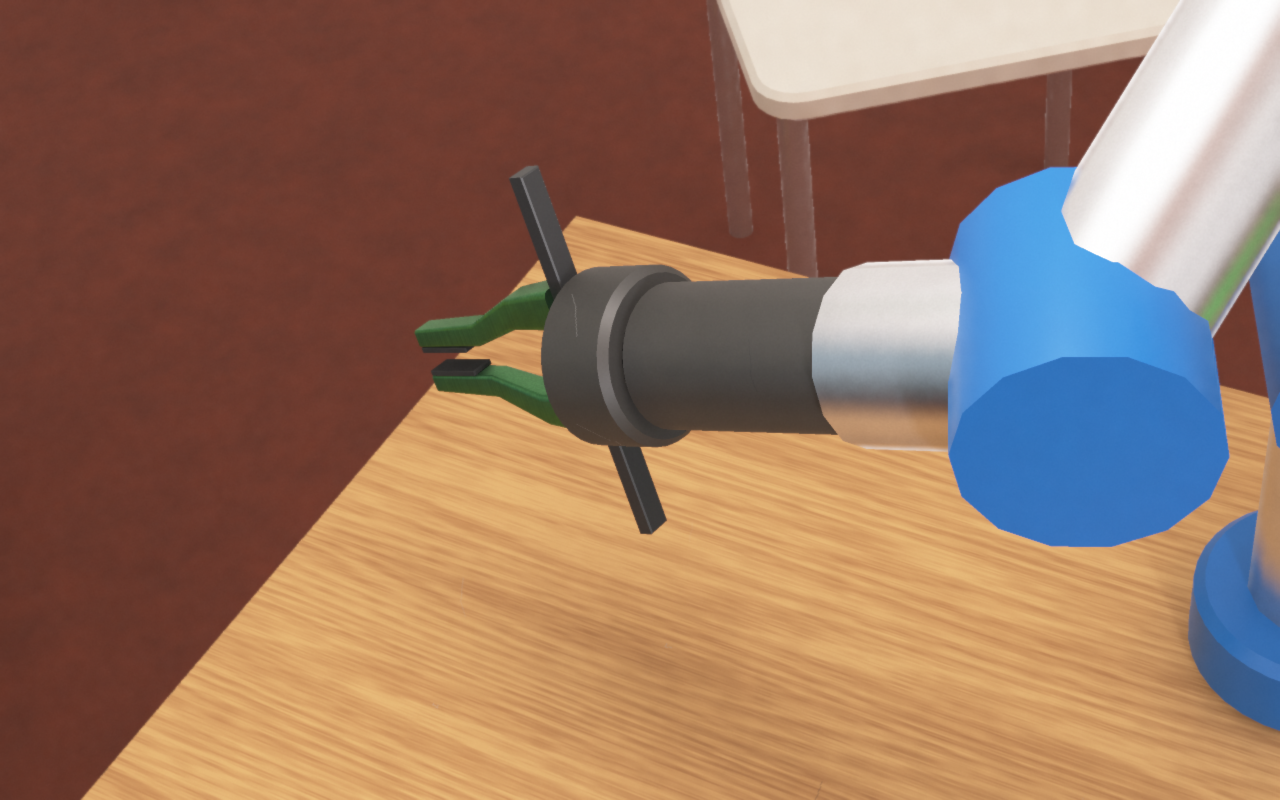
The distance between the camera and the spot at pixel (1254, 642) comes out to 74.9 cm.
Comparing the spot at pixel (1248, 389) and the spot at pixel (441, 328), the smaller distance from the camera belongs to the spot at pixel (441, 328).
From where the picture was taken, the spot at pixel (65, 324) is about 244.5 cm away.
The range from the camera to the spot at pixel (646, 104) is 264.2 cm.
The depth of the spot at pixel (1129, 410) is 52.0 cm.
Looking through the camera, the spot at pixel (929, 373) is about 56.1 cm away.
